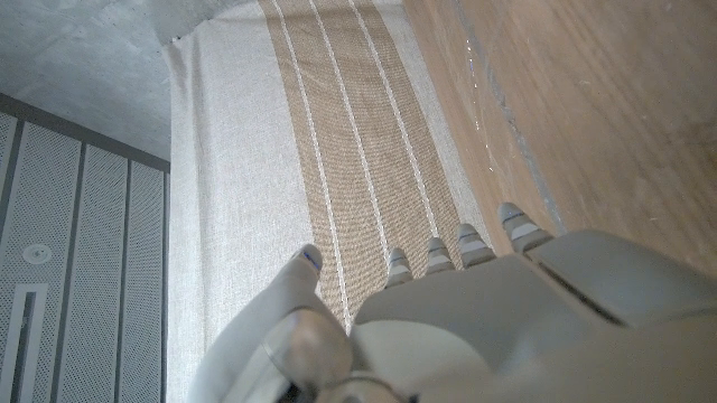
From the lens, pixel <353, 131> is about 0.60 m away.
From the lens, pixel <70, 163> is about 1.07 m away.
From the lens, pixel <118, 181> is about 1.20 m away.
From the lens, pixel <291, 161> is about 0.63 m away.
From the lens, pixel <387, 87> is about 0.60 m away.
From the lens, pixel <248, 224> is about 0.62 m away.
